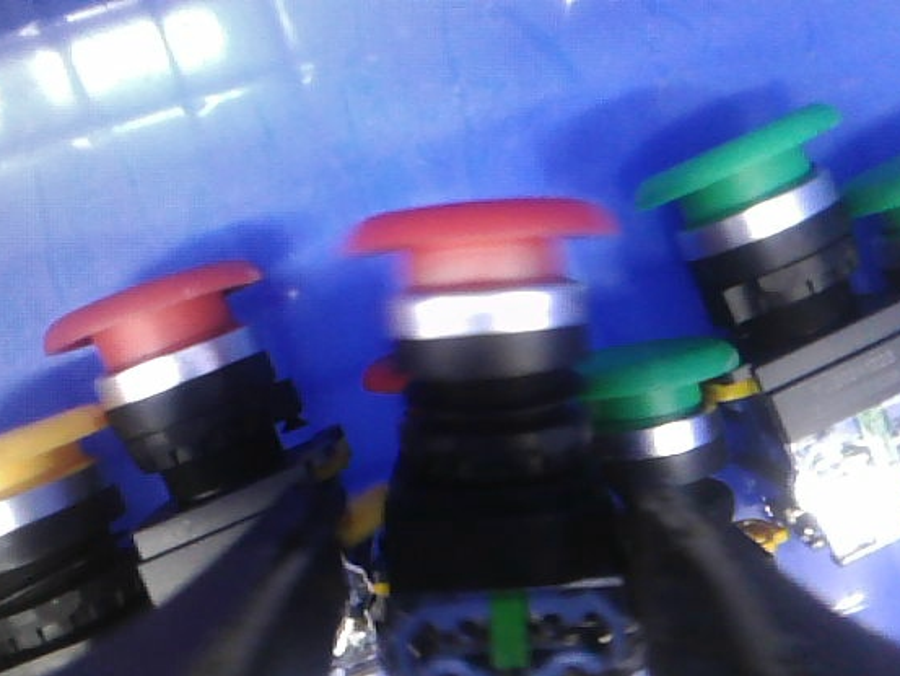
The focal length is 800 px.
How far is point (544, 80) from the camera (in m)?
0.165
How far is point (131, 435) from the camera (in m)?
0.135
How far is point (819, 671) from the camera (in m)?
0.073
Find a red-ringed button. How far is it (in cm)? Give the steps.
Location: (161, 316)
Edge pixels: (143, 283), (168, 352)
Apparent span = √((168 − 143)² + (352 − 283)²) = 73 px
Real span ≈ 1.2 cm
Distance from the camera = focal length × real span / apparent span = 800 × 1.2 / 73 = 13.2 cm
